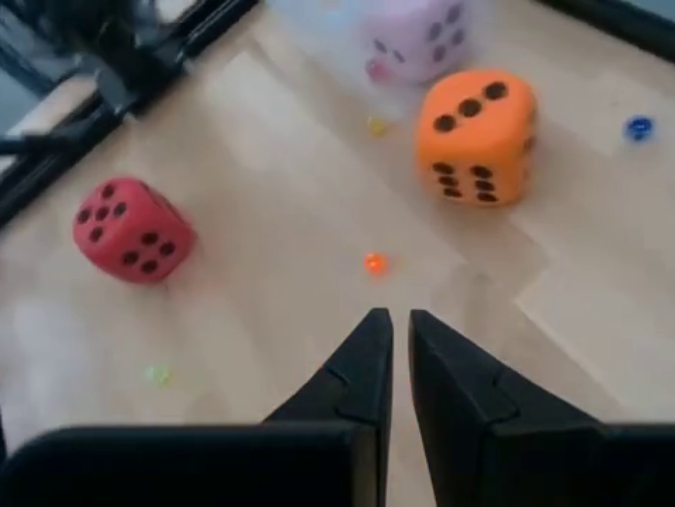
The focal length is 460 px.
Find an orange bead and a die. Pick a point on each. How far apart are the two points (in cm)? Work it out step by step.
Orange bead: pixel (377, 265), depth: about 39.3 cm
Die: pixel (132, 234), depth: about 42.6 cm
Offset across the image: about 23.0 cm
Depth offset = 42.6 - 39.3 = 3.3 cm
Total distance = sqrt(offset across the image^2 + depth offset^2) = sqrt(23.0^2 + 3.3^2) = 23.2 cm
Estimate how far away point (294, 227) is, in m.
0.45
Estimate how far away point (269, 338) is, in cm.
40.8
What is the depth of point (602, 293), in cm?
32.7
